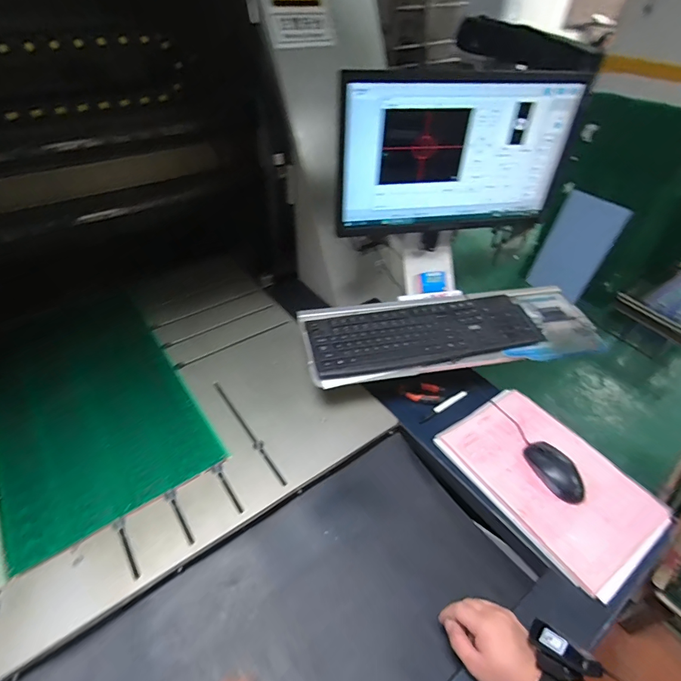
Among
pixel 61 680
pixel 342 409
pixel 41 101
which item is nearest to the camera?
pixel 61 680

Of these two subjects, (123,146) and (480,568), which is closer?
(480,568)

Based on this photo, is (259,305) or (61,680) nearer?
(61,680)

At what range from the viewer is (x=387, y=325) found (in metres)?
0.80

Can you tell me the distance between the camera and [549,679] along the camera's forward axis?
445mm

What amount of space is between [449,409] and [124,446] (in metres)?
0.60

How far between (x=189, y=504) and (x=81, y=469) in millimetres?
205

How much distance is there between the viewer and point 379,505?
685 millimetres

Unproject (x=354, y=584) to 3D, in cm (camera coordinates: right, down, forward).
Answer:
(2.1, 36.1, 60.7)

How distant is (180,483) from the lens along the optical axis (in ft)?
2.19

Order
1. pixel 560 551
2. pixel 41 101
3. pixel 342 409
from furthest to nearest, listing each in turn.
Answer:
pixel 41 101, pixel 342 409, pixel 560 551

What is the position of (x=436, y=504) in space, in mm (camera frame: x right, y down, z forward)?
(166, 284, 707)

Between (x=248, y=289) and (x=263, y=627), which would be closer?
(x=263, y=627)

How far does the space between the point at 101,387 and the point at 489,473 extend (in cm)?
75.0

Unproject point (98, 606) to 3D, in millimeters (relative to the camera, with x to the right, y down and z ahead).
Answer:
(-313, 344, 530)

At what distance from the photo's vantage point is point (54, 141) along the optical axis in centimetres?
93.2

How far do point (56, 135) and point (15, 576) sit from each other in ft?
2.93

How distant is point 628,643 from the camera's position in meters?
0.78

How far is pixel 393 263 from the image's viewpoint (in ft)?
3.61

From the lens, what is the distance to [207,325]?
1019mm

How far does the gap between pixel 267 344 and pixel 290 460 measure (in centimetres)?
30.7

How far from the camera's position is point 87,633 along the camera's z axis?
518 millimetres

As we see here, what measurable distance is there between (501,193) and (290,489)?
0.67 meters
